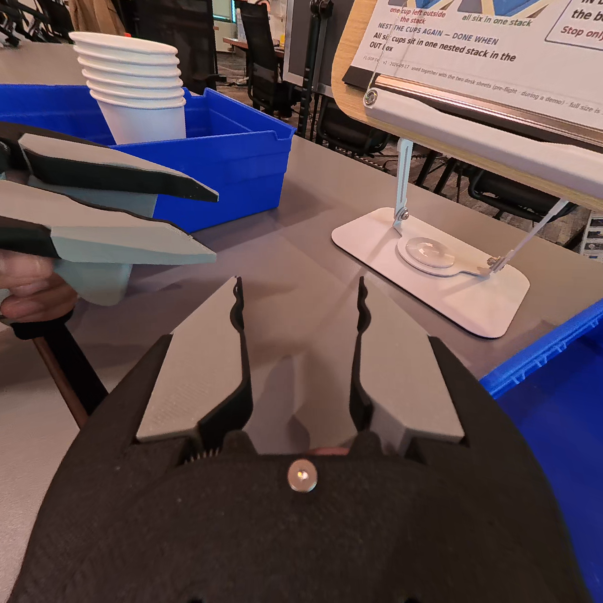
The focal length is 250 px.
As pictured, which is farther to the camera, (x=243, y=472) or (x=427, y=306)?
(x=427, y=306)

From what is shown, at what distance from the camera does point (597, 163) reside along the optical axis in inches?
5.81

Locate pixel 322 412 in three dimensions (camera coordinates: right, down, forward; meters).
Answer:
(0.015, 0.080, 0.182)

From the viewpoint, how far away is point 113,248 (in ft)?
0.367

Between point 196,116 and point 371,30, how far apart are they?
0.299 m

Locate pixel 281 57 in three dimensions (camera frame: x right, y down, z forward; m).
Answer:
(-0.174, -2.161, 2.245)

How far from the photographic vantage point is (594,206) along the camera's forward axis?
167mm

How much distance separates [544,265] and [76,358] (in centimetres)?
55.0

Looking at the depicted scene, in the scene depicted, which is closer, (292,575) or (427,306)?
(292,575)

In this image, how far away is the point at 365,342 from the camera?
0.089 m

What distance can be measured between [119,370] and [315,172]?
457 mm

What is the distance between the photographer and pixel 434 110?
19.5 cm

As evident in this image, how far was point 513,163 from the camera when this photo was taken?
0.574 ft

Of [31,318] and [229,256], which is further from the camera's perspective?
[229,256]

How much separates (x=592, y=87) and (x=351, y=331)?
8.76 inches

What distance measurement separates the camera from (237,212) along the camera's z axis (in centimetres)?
33.2

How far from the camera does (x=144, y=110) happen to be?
0.841 feet

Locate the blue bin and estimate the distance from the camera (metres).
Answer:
(228, 163), 0.279 metres
